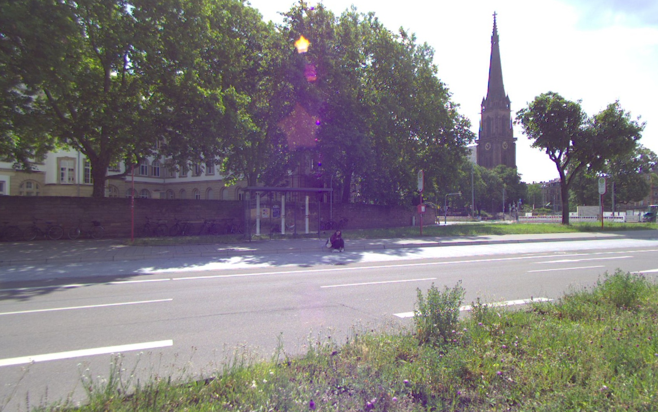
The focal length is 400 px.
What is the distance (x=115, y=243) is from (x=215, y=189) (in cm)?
4212

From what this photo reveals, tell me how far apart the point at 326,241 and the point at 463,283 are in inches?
368

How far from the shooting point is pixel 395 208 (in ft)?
151

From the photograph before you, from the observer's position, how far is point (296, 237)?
66.3 feet

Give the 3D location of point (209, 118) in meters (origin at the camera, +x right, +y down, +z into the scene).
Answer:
(-5.67, -3.99, 18.96)

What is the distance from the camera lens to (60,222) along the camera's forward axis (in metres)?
21.0

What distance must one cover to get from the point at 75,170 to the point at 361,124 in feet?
112

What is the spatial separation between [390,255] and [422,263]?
2957mm

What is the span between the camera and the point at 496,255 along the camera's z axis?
48.1 ft

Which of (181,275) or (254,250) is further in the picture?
(254,250)

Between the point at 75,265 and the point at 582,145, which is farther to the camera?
the point at 582,145

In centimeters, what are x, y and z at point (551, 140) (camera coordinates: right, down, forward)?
(1842, -519, 3378)

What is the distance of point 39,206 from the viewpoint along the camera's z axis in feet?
66.8

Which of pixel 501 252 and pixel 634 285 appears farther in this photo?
pixel 501 252

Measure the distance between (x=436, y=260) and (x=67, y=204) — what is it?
19162 millimetres

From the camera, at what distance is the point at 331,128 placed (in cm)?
2777

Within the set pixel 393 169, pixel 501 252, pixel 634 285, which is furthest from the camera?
pixel 393 169

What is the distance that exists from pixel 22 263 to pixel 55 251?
152 centimetres

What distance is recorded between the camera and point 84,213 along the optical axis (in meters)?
21.7

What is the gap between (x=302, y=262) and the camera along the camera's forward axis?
13.4 meters

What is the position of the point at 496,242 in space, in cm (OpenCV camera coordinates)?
(807, 172, 1970)

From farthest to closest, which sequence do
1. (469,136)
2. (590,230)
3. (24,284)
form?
1. (469,136)
2. (590,230)
3. (24,284)

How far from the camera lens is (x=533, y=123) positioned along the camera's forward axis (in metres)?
34.3
